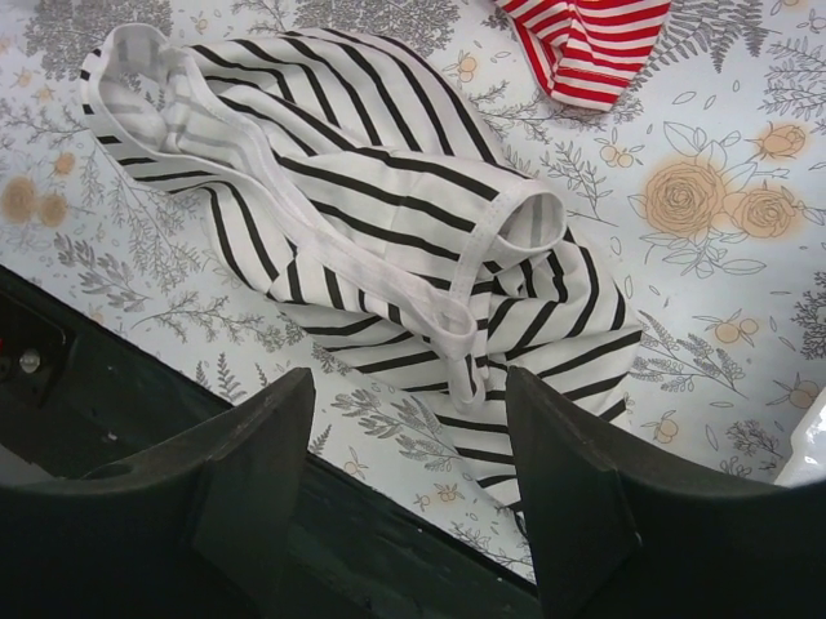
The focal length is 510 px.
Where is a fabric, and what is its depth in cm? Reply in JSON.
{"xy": [371, 206], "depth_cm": 25.4}
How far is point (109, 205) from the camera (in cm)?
39.6
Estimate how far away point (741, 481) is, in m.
0.07
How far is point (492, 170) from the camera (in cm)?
22.4
